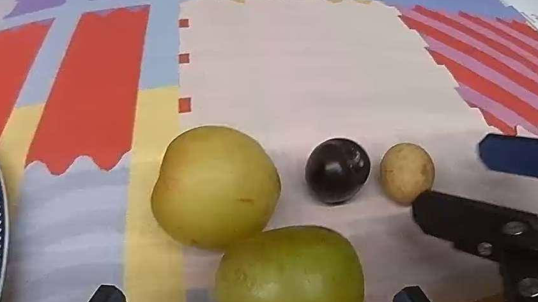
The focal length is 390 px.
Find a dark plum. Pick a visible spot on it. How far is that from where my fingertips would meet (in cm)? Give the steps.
Where the fingertips would meet: pixel (259, 289), depth: about 13.1 cm
Dark plum: pixel (337, 168), depth: about 16.2 cm
Forward = object depth - fingertip depth = 16.2 - 13.1 = 3.1 cm
Right of the fingertips: about 3.2 cm
Down from the fingertips: about -4.2 cm
Straight-line distance = sqrt(forward^2 + right^2 + down^2) = sqrt(3.1^2 + 3.2^2 + (-4.2)^2) = 6.1 cm
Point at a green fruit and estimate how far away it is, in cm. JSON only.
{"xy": [287, 286], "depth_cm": 10.7}
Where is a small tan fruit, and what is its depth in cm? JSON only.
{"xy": [408, 168], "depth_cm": 16.4}
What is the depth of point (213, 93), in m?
0.224
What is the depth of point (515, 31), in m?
0.328
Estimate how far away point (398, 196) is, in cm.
17.1
